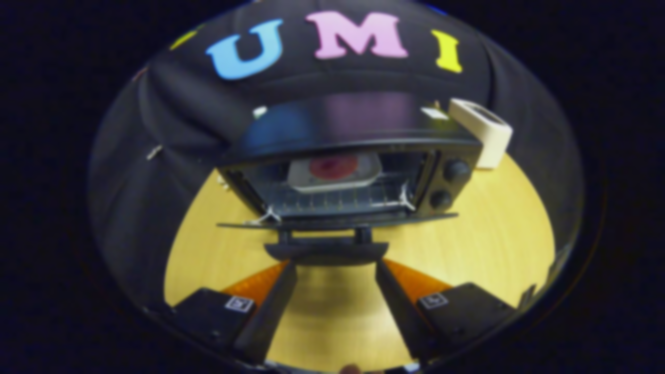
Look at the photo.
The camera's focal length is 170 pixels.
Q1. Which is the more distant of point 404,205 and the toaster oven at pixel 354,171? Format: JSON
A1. {"value": "toaster oven at pixel 354,171"}

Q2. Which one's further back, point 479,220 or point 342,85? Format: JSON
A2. {"value": "point 342,85"}

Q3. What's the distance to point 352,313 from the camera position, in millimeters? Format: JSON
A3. {"value_mm": 185}

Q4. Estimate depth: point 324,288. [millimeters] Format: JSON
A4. {"value_mm": 221}

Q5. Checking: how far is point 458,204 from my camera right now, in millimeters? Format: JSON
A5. {"value_mm": 282}

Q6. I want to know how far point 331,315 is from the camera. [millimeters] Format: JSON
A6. {"value_mm": 187}

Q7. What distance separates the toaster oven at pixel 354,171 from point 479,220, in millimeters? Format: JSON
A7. {"value_mm": 273}

